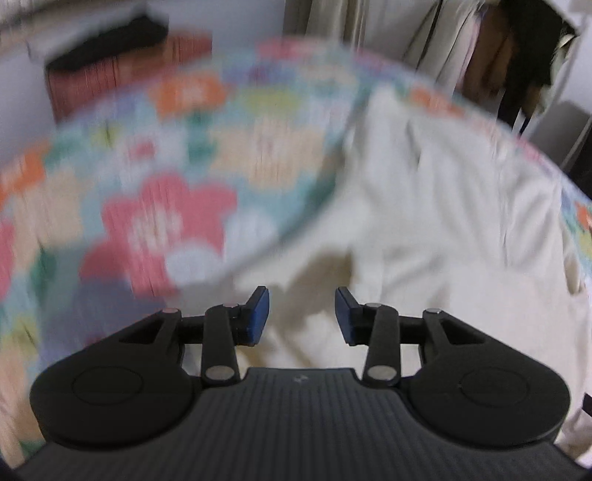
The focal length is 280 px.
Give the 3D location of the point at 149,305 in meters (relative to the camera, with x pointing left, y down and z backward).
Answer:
(0.129, 0.066, -0.207)

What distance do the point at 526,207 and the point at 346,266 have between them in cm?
38.0

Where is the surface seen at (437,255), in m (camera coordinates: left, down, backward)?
(-0.144, 0.027, -0.261)

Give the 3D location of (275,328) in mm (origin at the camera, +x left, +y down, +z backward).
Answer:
(19, 77, -206)

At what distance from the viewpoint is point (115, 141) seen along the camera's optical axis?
329 mm

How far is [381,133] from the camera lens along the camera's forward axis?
399 mm

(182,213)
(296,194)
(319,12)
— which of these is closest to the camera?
(182,213)

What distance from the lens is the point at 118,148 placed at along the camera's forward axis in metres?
0.320

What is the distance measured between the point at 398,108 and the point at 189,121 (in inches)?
15.68

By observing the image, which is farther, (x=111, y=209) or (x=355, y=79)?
(x=355, y=79)

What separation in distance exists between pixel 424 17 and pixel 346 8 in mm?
419

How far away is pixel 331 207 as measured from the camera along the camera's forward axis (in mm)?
276

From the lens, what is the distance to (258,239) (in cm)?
26.7

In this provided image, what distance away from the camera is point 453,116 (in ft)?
1.981

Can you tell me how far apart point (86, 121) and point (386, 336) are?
53.1cm

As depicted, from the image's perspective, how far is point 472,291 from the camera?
0.244 m

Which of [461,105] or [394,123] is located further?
[461,105]

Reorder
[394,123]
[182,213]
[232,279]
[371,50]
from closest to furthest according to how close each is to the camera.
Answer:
[232,279] → [182,213] → [394,123] → [371,50]

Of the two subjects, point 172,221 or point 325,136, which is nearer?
point 172,221

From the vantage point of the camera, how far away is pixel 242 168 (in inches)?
12.75

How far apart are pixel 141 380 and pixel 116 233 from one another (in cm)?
24.6

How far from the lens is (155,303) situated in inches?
8.26

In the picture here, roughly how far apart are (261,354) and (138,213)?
19.4cm
